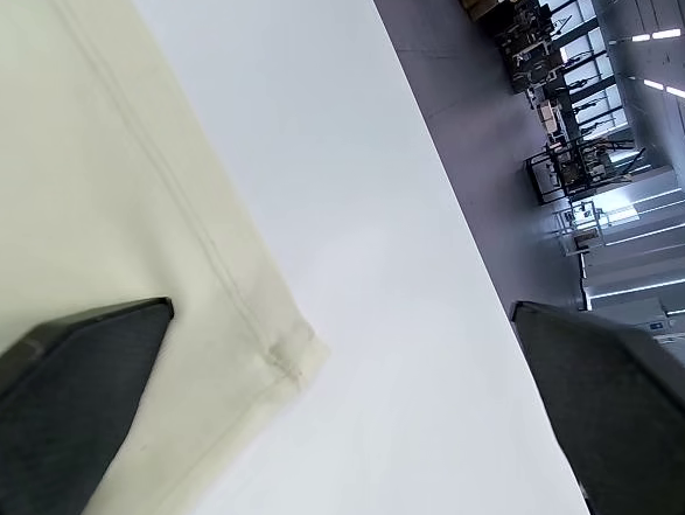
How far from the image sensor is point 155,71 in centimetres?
11.5

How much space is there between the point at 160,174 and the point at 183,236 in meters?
0.019

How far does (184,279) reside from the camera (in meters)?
0.102

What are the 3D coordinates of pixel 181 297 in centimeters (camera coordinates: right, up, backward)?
(-4.5, -1.1, -9.8)

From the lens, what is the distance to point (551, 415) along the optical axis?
0.078 metres

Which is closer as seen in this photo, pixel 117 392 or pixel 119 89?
pixel 117 392

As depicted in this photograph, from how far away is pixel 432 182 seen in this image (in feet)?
0.915

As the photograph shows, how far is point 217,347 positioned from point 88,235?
1.70 inches

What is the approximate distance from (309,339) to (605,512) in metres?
0.093

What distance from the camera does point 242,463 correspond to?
0.097m

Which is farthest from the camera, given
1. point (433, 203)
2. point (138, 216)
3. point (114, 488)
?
point (433, 203)

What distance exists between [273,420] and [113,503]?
46 millimetres

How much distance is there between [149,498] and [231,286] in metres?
0.058

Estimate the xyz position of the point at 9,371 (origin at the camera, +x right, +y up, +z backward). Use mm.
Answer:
(-49, -17, -51)

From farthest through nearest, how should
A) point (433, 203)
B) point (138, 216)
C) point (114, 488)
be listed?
point (433, 203) > point (138, 216) > point (114, 488)

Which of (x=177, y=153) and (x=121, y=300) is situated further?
(x=177, y=153)

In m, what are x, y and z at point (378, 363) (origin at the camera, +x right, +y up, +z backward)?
(0.017, -0.049, -0.159)

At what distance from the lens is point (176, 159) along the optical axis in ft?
0.365

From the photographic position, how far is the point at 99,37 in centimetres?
10.5

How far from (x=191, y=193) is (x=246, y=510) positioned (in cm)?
9.4

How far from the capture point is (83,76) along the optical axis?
98 mm

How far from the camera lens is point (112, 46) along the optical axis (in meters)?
0.107
